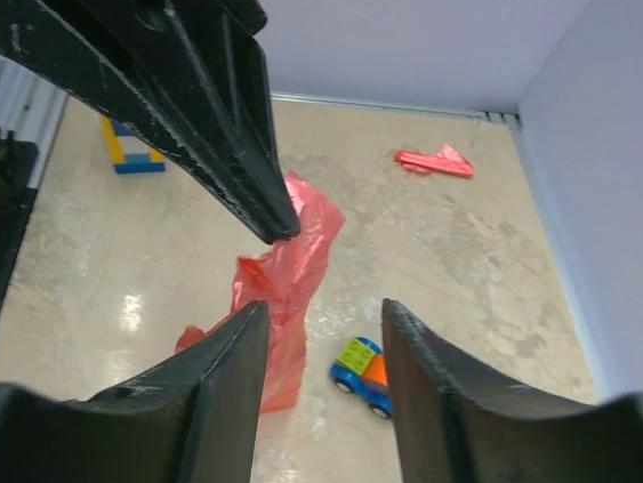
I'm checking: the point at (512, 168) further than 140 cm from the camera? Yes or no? no
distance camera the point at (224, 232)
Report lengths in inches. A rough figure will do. 23 in
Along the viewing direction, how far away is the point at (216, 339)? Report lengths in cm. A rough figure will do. 11 cm
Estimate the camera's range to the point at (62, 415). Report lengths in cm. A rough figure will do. 4 cm
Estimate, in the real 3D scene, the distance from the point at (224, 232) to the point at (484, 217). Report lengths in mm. 380 mm
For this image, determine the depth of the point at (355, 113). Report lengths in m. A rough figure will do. 0.74 m
